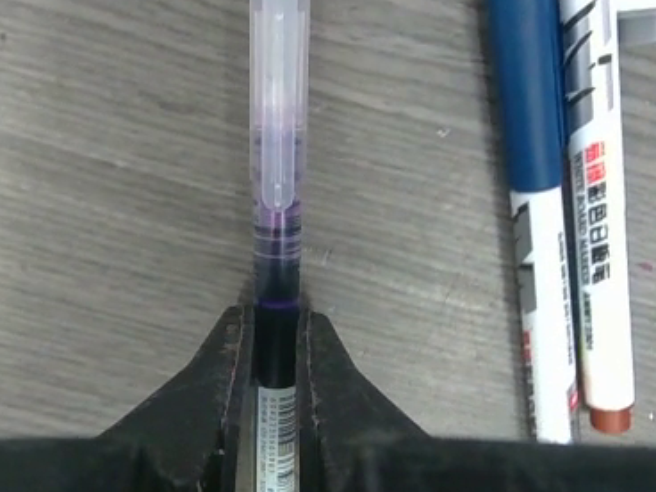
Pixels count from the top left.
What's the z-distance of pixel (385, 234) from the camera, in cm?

15.1 centimeters

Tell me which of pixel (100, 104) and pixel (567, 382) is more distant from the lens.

pixel (567, 382)

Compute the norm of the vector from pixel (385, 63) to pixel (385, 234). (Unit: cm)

3.6 centimeters

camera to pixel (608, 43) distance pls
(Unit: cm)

13.6 centimeters

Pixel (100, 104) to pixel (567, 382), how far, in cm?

11.5 centimeters

